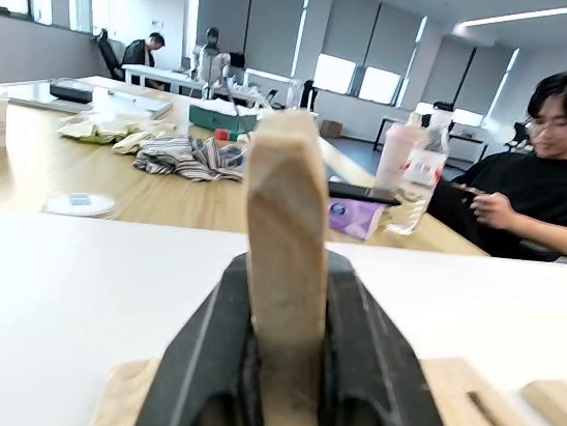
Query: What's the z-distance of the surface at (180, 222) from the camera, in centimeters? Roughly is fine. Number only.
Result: 42
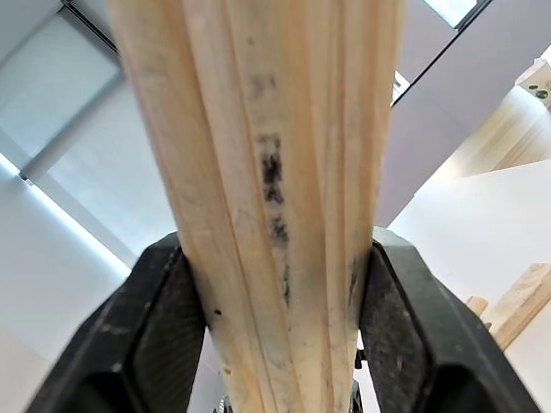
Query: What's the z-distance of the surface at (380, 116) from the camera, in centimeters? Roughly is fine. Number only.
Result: 6
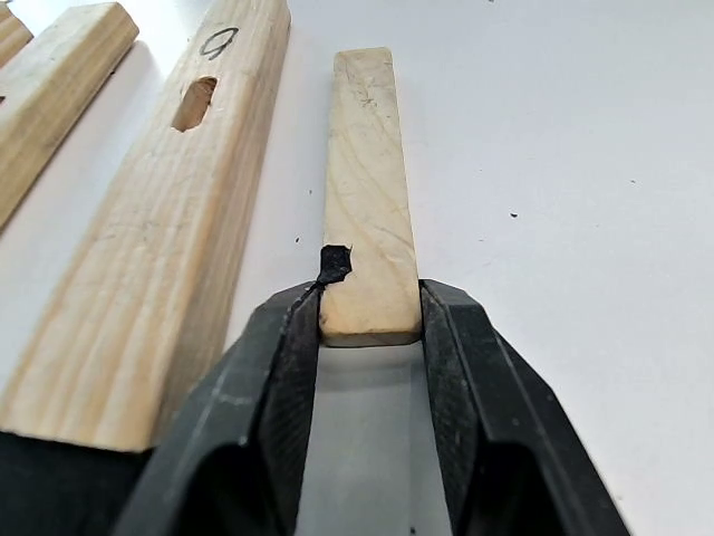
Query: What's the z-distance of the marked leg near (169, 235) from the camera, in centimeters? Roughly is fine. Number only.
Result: 10
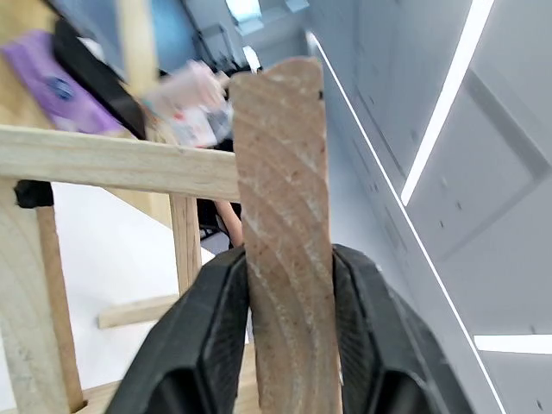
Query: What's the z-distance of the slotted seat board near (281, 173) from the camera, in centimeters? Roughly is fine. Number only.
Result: 8
